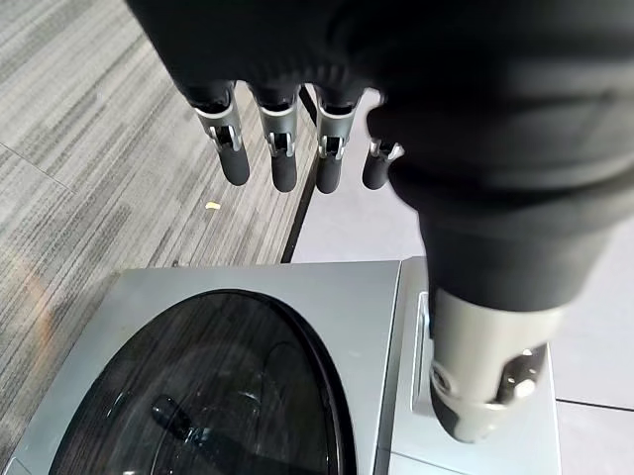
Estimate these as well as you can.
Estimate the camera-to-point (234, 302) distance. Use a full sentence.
The camera sees point (234, 302) at a depth of 44.8 cm.

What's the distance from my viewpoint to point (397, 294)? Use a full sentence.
Along the camera's viewing axis, point (397, 294) is 36.9 cm out.

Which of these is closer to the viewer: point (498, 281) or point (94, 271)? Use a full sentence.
Between point (498, 281) and point (94, 271), the one that comes first in depth is point (498, 281).

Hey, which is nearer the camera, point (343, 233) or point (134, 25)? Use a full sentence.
Out of point (343, 233) and point (134, 25), closest to the camera is point (134, 25).

